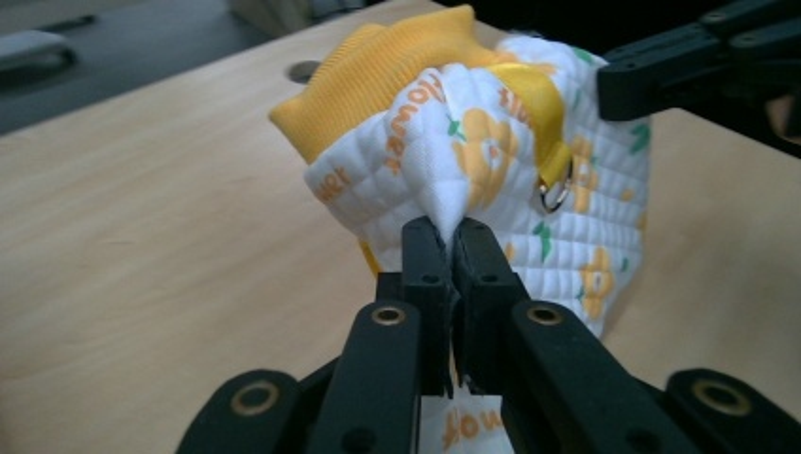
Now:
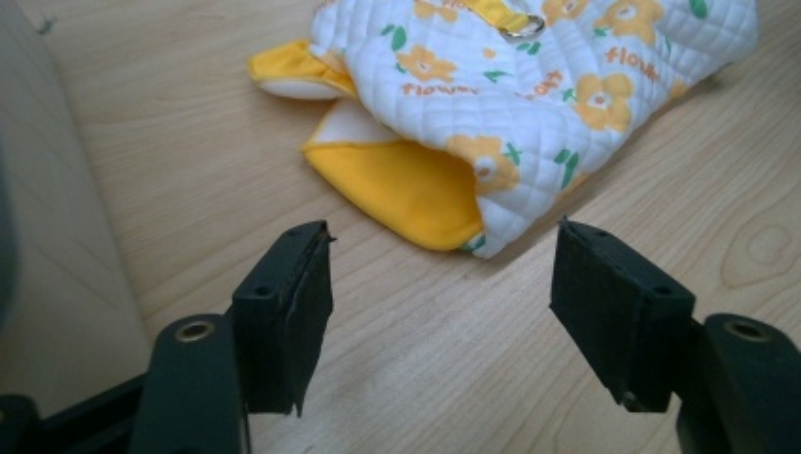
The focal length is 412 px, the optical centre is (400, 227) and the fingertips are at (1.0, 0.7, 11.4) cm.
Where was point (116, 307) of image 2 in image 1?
out of view
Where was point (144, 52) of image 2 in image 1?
[55, 291]
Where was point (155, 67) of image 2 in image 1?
[66, 306]
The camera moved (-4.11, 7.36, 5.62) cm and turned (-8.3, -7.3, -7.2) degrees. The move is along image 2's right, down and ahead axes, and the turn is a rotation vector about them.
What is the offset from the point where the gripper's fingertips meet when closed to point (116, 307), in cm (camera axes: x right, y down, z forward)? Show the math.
Same point in image 1: out of view, so can't triangulate
Depth by eye ≈ 12.4 cm
Right of the camera ≈ -8.7 cm
Down from the camera ≈ 2.4 cm
From the fingertips = (right, down, depth) − fingertips = (-8.7, 2.4, 12.4) − (1.0, 0.7, 11.4) = (-9.7, 1.7, 1.0) cm
Between the fingers? no
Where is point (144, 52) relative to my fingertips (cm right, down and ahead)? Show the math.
Same point in image 1: (55, 291)
Lens distortion: small
Corrected for the turn = (55, 291) rotated by (8.3, 7.3, 7.2) degrees = (136, 191)
Disparity in y = 191 − 52 = 139 px
Pixels from centre = 191 − 227 = -36 px
Depth = (focal length × move down − pixels from centre × move ahead) ÷ disparity = (412 × 7.36 − (-36) × 5.62) ÷ 139 = (3032.32 − (-202.32)) ÷ 139 = 3234.64 ÷ 139 = 23.3 cm
Right of the camera ≈ -14.7 cm
Down from the camera ≈ -10.0 cm
From the fingertips = (right, down, depth) − fingertips = (-14.7, -10.0, 23.3) − (1.0, 0.7, 11.4) = (-15.7, -10.7, 11.9) cm
Between the fingers? no
